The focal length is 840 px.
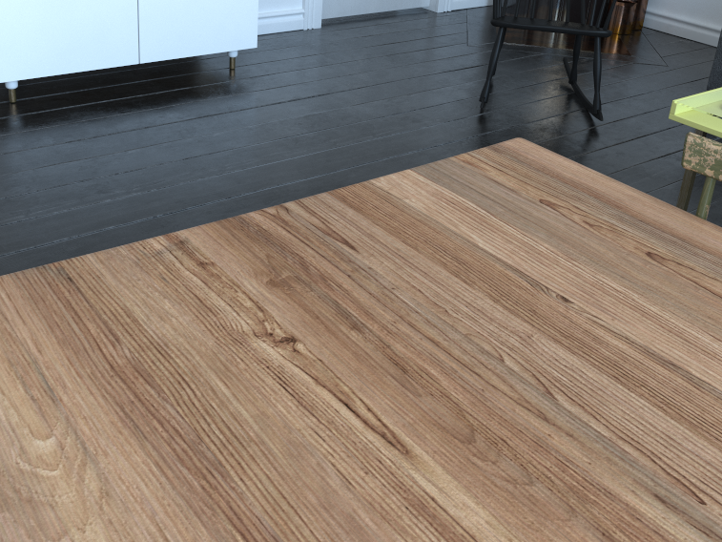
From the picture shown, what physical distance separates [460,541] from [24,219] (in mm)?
2155

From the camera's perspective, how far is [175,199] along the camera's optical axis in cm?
272

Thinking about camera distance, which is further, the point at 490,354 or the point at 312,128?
the point at 312,128

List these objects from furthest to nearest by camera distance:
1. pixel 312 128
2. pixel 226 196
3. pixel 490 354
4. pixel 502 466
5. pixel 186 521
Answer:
pixel 312 128 → pixel 226 196 → pixel 490 354 → pixel 502 466 → pixel 186 521

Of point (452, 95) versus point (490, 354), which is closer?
point (490, 354)

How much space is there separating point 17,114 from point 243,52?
1.31 meters

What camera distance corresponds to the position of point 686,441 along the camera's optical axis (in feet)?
2.77

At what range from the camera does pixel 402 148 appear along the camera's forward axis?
10.7 feet

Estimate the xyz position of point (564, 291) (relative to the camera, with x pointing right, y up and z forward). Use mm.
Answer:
(249, -23, 1058)

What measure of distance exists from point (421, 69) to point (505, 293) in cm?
328

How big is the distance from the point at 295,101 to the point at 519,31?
1948mm

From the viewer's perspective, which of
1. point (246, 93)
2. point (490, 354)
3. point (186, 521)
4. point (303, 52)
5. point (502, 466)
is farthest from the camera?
point (303, 52)

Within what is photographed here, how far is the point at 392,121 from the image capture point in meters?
3.49

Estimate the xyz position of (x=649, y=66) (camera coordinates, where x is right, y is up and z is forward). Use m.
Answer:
(1.57, 1.11, 4.51)

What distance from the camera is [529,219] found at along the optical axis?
1214 mm

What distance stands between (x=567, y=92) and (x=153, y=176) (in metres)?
2.13

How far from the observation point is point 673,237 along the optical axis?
3.93 feet

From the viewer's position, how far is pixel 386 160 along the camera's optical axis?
10.3ft

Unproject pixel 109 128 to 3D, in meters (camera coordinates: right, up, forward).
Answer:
(-0.98, 0.55, 3.19)

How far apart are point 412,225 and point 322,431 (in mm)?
436

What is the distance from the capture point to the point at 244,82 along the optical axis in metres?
3.77

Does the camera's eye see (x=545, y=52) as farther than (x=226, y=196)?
Yes

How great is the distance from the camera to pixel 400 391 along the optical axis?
2.85ft
